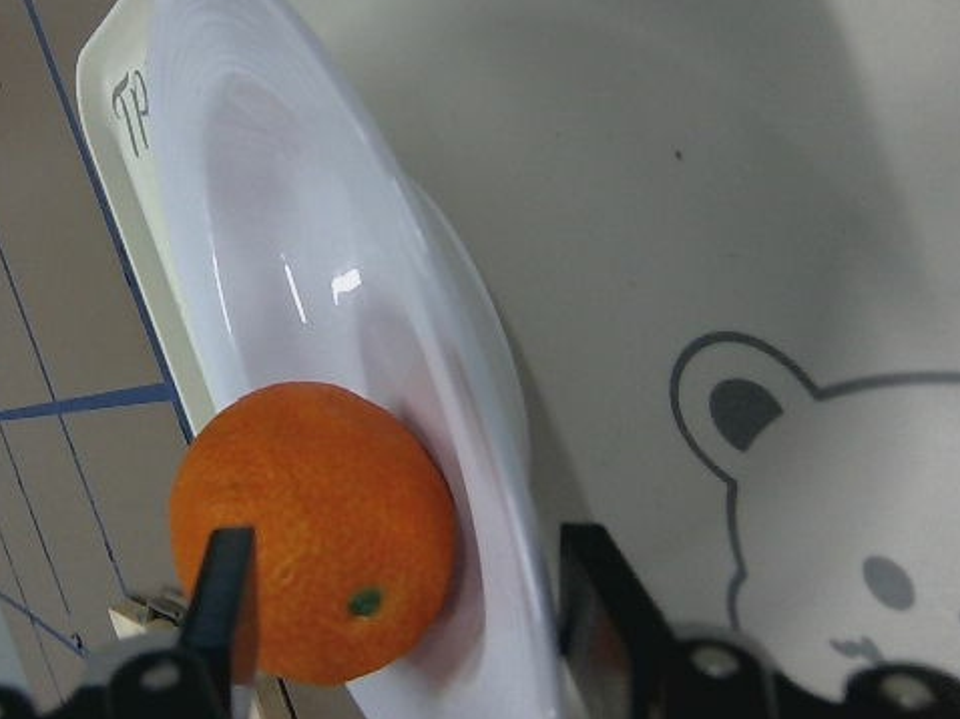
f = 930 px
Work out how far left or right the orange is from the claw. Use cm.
1.8 centimeters to the left
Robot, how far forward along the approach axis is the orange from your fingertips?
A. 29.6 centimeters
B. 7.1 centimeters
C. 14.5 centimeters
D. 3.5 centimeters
D.
